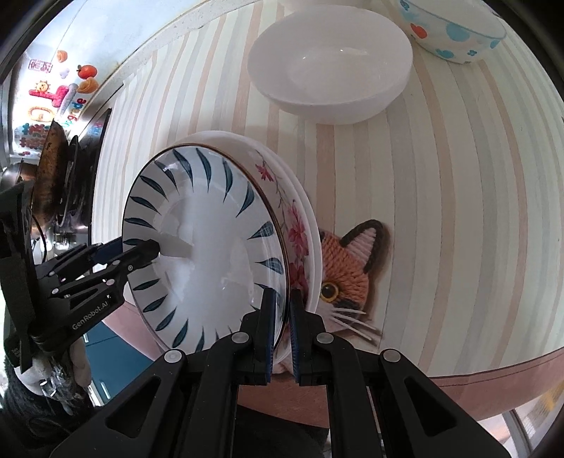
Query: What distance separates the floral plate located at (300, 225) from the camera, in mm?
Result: Roughly 110 mm.
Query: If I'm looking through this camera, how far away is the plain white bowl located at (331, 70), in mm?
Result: Maybe 146 mm.
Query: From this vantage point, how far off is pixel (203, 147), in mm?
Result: Roughly 118 mm.
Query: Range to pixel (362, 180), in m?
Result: Close to 0.144 m.
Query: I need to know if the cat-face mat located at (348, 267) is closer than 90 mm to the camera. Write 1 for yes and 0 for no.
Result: 0
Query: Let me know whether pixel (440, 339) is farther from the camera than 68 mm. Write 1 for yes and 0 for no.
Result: 1
